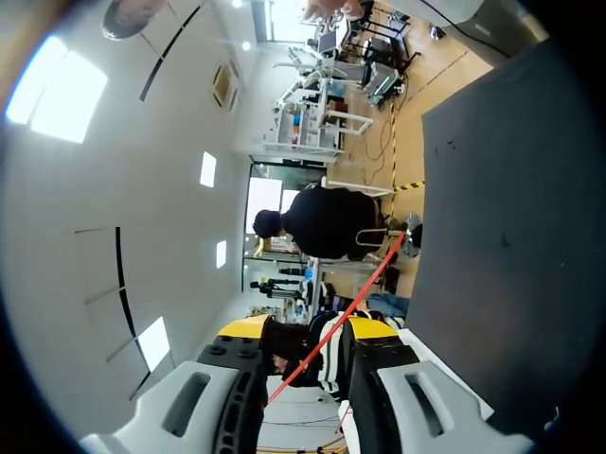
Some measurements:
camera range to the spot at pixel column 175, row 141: 2.001 metres
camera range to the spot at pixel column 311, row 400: 2.101 metres
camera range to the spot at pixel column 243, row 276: 5.683 metres
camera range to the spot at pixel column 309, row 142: 4.111 metres
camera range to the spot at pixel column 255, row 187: 2.055 metres
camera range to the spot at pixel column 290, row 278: 5.204 metres
